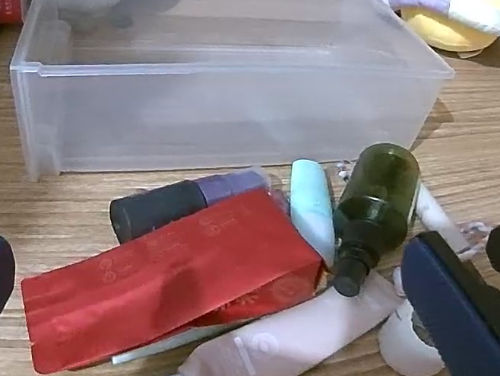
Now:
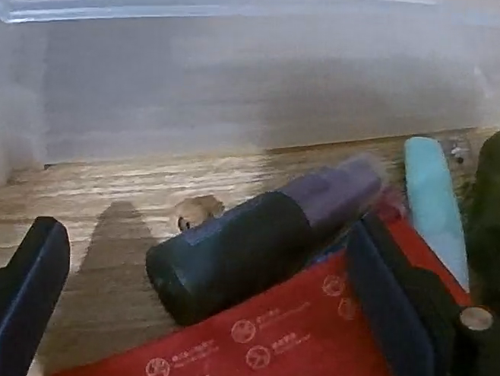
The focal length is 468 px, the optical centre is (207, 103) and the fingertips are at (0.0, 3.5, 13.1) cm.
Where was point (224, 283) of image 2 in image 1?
[147, 222]
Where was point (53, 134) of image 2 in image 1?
[66, 156]
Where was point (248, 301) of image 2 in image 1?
[157, 229]
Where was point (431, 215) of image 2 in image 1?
[304, 202]
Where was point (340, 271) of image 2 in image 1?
[213, 209]
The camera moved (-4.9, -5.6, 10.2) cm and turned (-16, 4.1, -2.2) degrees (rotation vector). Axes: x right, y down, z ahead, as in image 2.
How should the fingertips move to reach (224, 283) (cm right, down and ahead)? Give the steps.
In image 1: (147, 222)
Lens distortion: small
Corrected for the turn = (147, 222) rotated by (16, -4.1, 2.2) degrees = (113, 86)
Disparity in y = 86 - 283 = -197 px
Pixels from centre = 86 - 103 = -17 px
Depth = (focal length · move down - pixels from centre · move ahead) / disparity = (468 · (-5.6) - (-17) · 10.2) / (-197) = (-2620.8 - (-173.4)) / (-197) = -2447.4 / (-197) = 12.4 cm
Right of the camera ≈ 0.5 cm
Down from the camera ≈ 5.0 cm
Offset = (right, down, depth) - fingertips = (0.5, 5.0, 12.4) - (0.0, 3.5, 13.1) = (0.5, 1.5, -0.7) cm
Would the fingertips close on that exact spot? maybe
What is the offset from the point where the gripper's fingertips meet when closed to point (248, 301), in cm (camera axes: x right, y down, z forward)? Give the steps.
In image 1: (157, 229)
Lens distortion: large, but it mostly cancels out here
Corrected for the turn = (157, 229) rotated by (16, -4.1, 2.2) degrees = (123, 93)
Disparity in y = 93 - 301 = -208 px
Pixels from centre = 93 - 103 = -10 px
Depth = (focal length · move down - pixels from centre · move ahead) / disparity = (468 · (-5.6) - (-10) · 10.2) / (-208) = (-2620.8 - (-102)) / (-208) = -2518.8 / (-208) = 12.1 cm
Right of the camera ≈ 1.1 cm
Down from the camera ≈ 5.5 cm
Offset = (right, down, depth) - fingertips = (1.1, 5.5, 12.1) - (0.0, 3.5, 13.1) = (1.1, 2.0, -1.0) cm
Would the fingertips close on that exact spot? maybe
